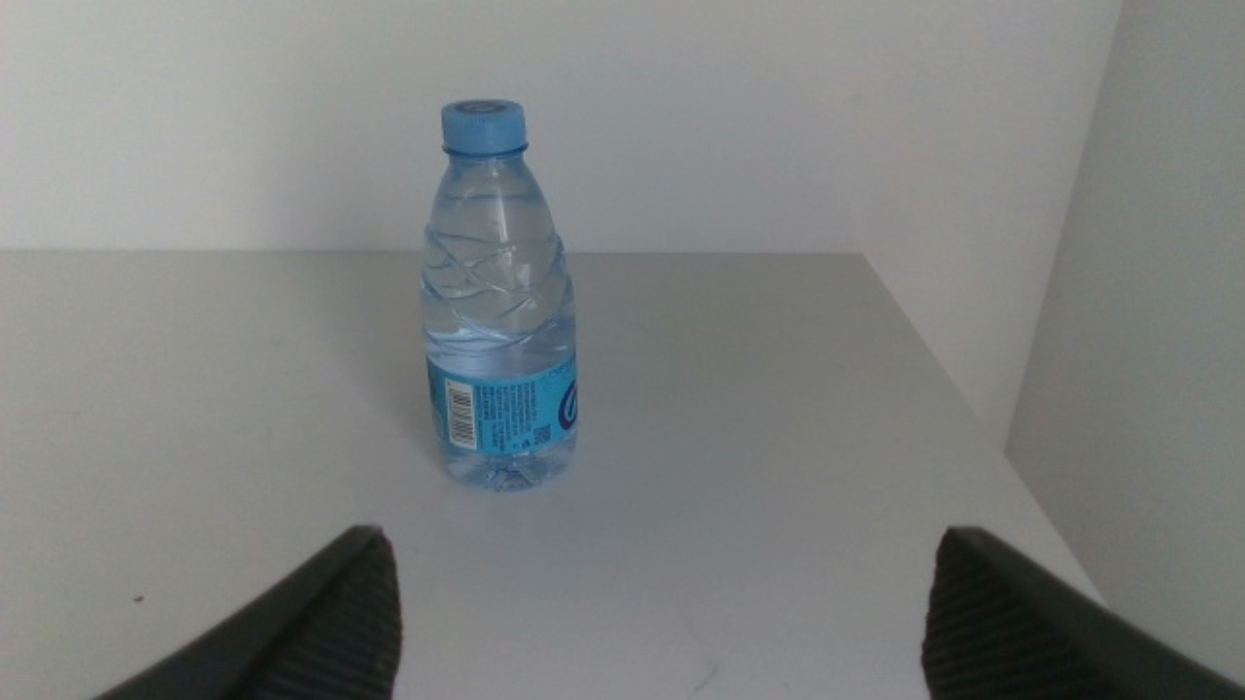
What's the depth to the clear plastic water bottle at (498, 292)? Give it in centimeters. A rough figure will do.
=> 35
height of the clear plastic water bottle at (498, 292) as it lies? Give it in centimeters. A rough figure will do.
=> 17
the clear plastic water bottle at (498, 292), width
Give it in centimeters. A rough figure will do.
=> 6
